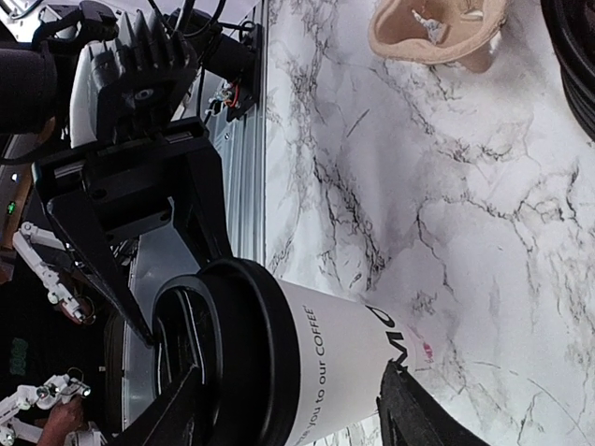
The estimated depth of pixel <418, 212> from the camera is 0.188 metres.
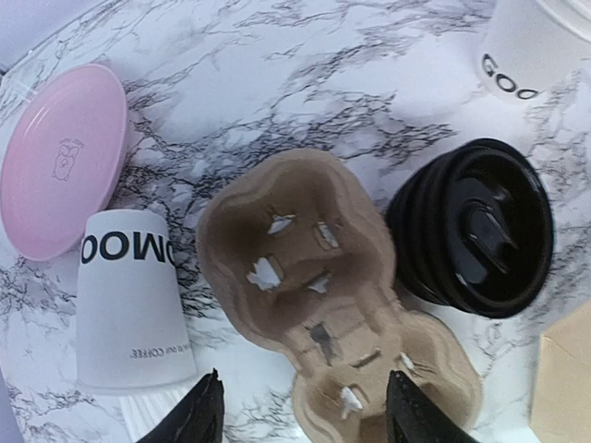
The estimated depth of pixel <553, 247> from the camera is 0.135 metres.
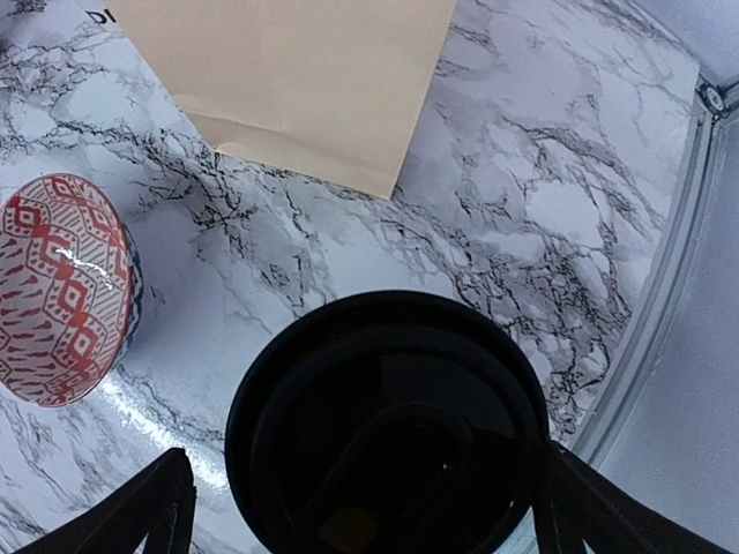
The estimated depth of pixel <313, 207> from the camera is 0.217 metres.
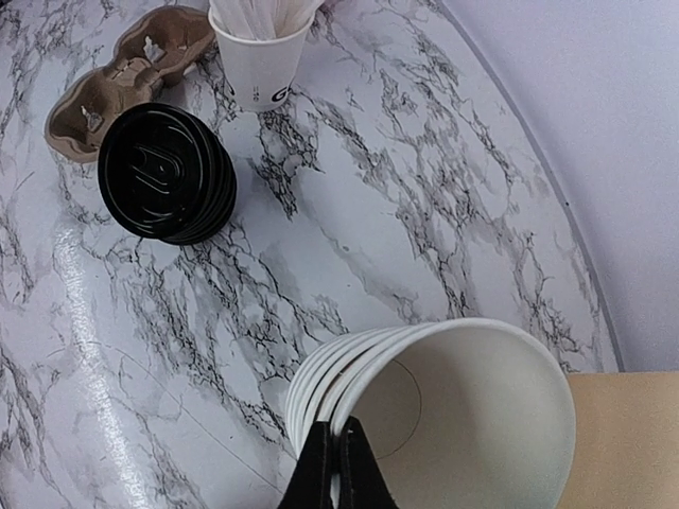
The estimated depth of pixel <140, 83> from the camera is 0.298 metres.
